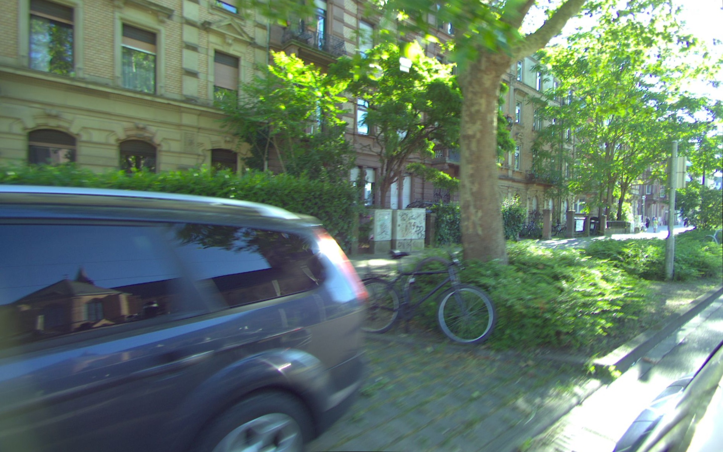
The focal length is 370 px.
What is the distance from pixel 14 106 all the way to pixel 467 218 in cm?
1325

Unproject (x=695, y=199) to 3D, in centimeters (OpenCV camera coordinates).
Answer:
(1907, -122, 2104)

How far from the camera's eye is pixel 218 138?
14846 mm

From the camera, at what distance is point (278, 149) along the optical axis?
44.1 ft

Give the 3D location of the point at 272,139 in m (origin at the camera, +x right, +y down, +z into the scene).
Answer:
(-3.64, -3.41, 16.21)

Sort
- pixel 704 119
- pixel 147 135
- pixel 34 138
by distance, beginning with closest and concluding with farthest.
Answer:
pixel 34 138 < pixel 147 135 < pixel 704 119

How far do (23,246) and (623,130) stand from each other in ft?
112

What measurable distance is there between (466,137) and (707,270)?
902 centimetres

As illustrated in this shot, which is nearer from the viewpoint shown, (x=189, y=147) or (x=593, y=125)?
(x=189, y=147)

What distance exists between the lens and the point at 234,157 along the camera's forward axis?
1563 centimetres

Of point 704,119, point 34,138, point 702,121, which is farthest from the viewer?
point 704,119

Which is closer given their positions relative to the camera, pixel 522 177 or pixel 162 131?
pixel 162 131

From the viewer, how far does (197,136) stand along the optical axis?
1429 centimetres

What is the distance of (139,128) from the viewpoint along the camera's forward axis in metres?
13.0

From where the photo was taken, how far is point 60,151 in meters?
12.0

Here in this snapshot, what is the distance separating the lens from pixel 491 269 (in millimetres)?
5154

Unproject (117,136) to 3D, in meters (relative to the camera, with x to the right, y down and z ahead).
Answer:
(-8.11, -2.77, 12.67)

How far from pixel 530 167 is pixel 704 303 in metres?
29.3

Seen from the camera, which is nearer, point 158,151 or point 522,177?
point 158,151

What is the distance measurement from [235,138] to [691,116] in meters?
32.7

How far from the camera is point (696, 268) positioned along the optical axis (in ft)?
30.8

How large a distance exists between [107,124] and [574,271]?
1396 cm

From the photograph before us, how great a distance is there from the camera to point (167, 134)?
13.7m
